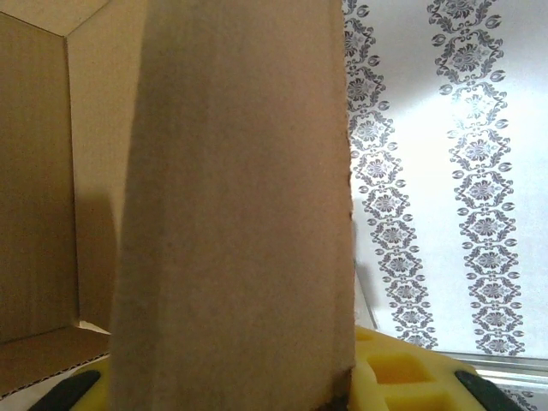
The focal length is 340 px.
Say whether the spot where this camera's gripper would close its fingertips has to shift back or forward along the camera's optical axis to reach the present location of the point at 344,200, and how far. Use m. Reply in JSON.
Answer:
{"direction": "back", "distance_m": 0.022}

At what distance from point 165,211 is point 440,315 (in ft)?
2.139

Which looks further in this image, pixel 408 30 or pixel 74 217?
pixel 408 30

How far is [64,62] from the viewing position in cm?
17.1

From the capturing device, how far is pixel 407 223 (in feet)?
1.738

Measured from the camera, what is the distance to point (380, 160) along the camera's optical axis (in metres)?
0.496

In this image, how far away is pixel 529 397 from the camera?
0.542m

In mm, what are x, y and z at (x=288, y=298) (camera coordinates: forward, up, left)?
(60, -16, -2)

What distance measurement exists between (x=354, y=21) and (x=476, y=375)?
45.1cm

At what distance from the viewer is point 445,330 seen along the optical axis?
1.976ft

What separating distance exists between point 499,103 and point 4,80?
1.566 feet

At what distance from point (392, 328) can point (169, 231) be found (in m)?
0.684

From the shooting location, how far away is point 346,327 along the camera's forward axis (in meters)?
0.068

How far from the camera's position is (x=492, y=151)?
43.5 centimetres

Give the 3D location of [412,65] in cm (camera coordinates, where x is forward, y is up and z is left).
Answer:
(42.1, 18.1, -17.4)

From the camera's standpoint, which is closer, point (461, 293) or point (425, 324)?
point (461, 293)

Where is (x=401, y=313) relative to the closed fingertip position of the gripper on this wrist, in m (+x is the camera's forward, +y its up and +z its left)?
(0.528, -0.159, -0.235)

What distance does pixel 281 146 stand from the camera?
0.062 m

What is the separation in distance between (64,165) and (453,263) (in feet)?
1.793

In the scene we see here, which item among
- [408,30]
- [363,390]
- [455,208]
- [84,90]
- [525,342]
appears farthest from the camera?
[525,342]

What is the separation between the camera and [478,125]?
1.400 ft

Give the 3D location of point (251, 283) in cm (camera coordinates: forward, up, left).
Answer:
(5.6, -1.2, 0.4)

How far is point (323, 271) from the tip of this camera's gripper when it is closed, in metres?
0.037

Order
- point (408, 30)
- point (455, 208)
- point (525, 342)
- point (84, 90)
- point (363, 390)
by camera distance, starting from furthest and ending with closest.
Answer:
point (525, 342) > point (455, 208) > point (408, 30) > point (84, 90) > point (363, 390)

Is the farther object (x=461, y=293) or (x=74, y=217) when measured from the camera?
(x=461, y=293)

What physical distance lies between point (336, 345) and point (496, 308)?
60.8cm

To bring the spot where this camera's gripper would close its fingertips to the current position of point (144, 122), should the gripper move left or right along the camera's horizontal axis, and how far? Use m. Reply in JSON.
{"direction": "left", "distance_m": 0.020}
